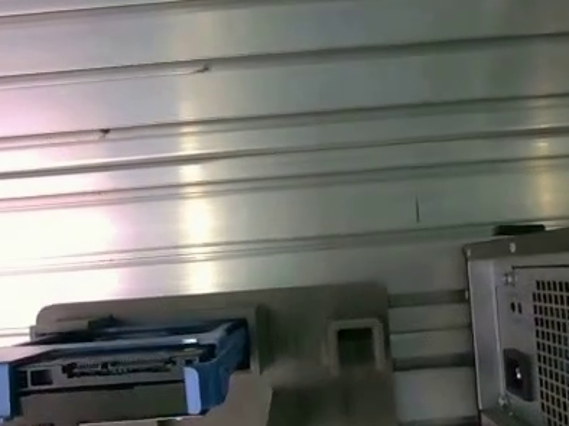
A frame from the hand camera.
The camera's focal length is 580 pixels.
Would the fixture at (309, 328) be more than 200 millimetres from the camera in this shot? -> yes
Please determine whether pixel (509, 119) is closer to the camera than the disk at (91, 371). -> no
Need the farther of pixel (62, 363) and pixel (226, 103) from the camera. -> pixel (226, 103)
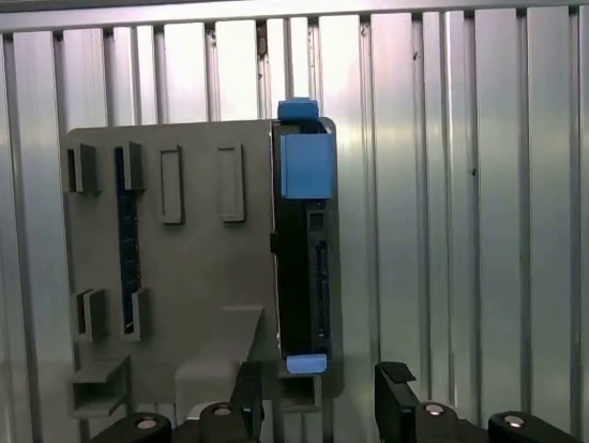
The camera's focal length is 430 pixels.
Would pixel (185, 389) be more than 100 millimetres from the camera in this shot? -> yes
Please determine whether the holder at (190, 265) is closer to the camera than the disk at (301, 265). -> no
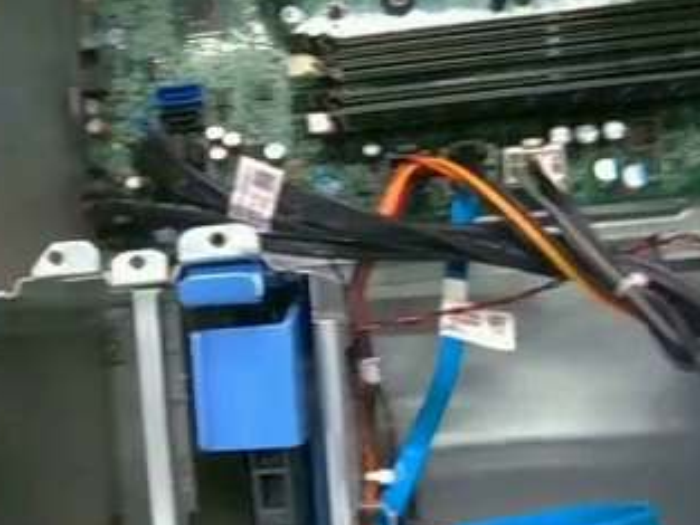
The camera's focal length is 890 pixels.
Would the disk at (249, 371) be more than 90 millimetres from the camera in this shot? -> yes
